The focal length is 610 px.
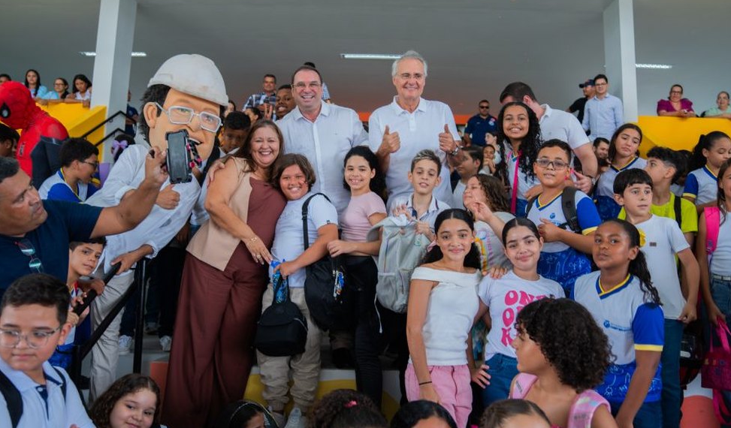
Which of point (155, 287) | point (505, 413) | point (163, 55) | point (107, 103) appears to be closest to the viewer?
point (505, 413)

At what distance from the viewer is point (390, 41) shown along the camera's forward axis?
34.1 ft

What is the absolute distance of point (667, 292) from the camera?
125 inches

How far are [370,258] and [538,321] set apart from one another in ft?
5.03

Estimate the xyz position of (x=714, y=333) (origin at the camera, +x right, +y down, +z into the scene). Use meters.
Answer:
(1.98, 0.68, 3.45)

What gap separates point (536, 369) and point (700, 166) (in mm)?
3828

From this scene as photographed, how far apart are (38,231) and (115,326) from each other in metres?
1.41

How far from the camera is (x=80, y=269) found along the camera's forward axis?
2883 millimetres

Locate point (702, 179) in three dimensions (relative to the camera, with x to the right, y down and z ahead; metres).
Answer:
(2.56, -0.26, 4.61)

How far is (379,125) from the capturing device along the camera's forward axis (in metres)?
4.07

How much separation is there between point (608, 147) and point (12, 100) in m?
5.23

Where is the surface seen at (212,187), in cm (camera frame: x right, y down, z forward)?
(-85, -15, 344)

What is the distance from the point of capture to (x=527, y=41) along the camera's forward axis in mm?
10174

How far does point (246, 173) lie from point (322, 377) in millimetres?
1266

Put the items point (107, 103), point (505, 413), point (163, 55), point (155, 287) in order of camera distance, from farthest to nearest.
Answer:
point (163, 55)
point (107, 103)
point (155, 287)
point (505, 413)

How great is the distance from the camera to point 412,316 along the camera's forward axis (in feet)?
9.38

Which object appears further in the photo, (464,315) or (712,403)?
(712,403)

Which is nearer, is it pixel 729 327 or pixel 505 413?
pixel 505 413

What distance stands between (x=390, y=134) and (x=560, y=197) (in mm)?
1098

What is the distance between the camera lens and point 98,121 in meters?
7.91

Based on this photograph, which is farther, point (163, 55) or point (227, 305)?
point (163, 55)

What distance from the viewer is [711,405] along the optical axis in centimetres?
363

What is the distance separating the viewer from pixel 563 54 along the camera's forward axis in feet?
35.3
